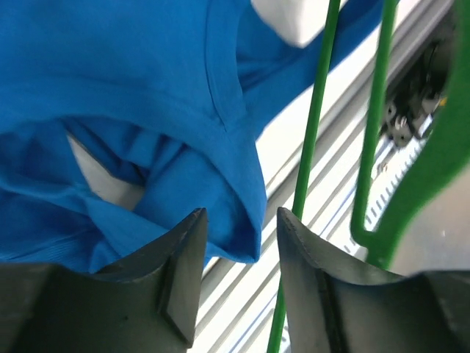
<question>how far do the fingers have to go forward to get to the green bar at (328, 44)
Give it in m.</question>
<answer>Approx. 0.101 m</answer>
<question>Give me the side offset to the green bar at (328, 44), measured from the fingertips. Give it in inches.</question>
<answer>Right 2.2 in</answer>
